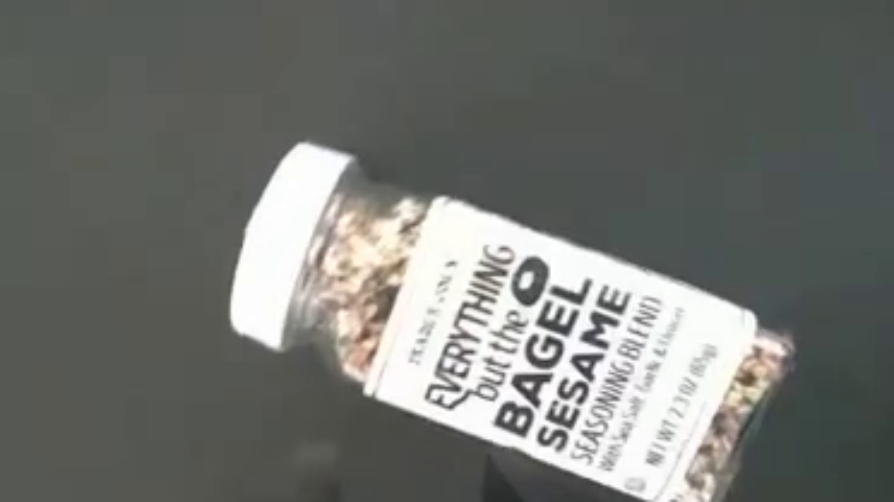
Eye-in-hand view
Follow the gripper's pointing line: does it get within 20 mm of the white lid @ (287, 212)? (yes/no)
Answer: No.
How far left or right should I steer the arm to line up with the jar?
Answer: Right 22 mm.
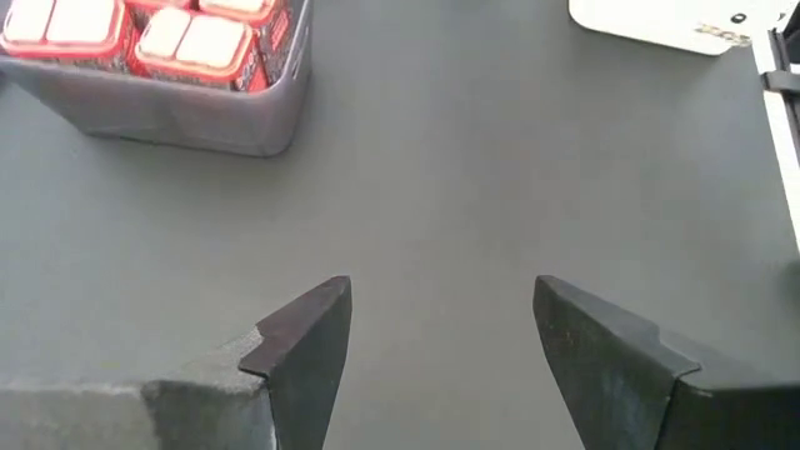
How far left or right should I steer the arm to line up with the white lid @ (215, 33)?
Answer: Left 133 mm.
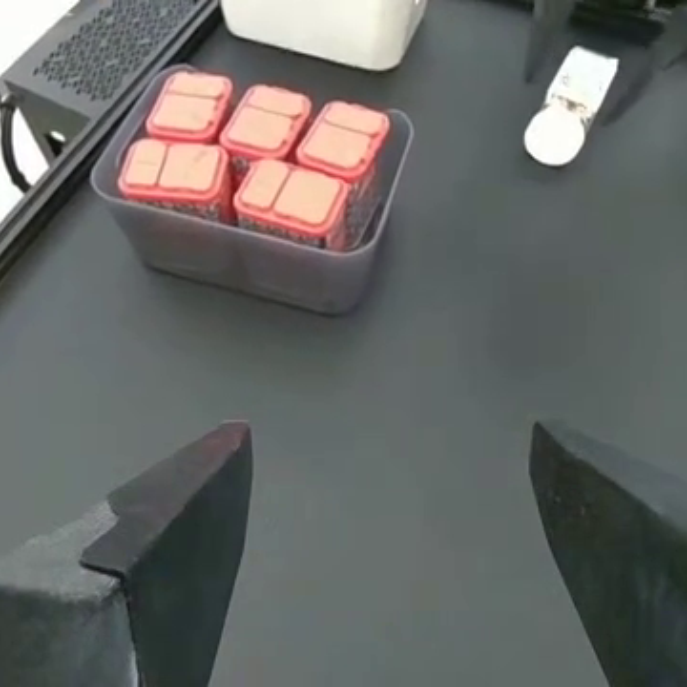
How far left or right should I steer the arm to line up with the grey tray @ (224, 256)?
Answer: Left 82 mm.
